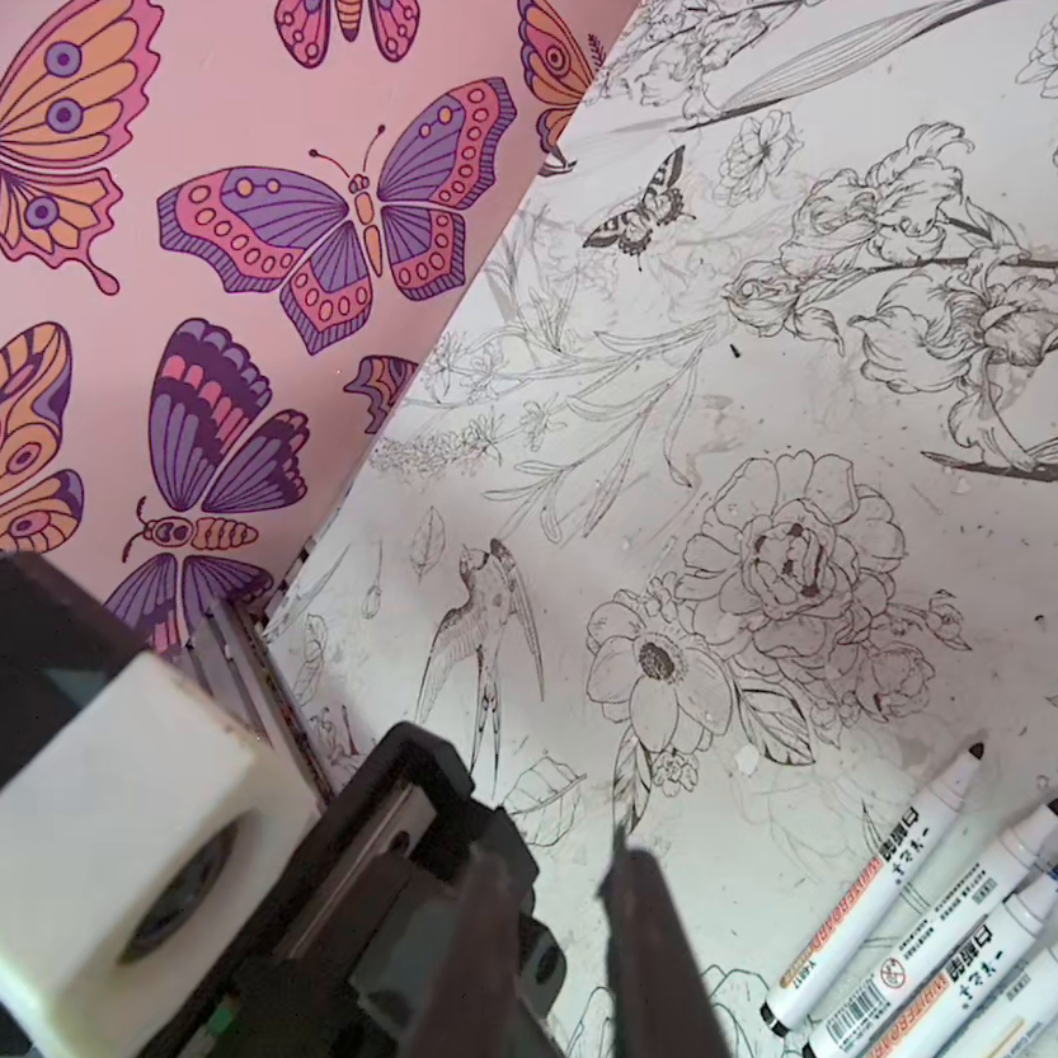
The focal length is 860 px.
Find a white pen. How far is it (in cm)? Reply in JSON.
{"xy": [804, 982], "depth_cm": 31.6}
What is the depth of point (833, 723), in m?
0.358
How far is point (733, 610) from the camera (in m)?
0.408
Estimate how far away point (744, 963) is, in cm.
34.3
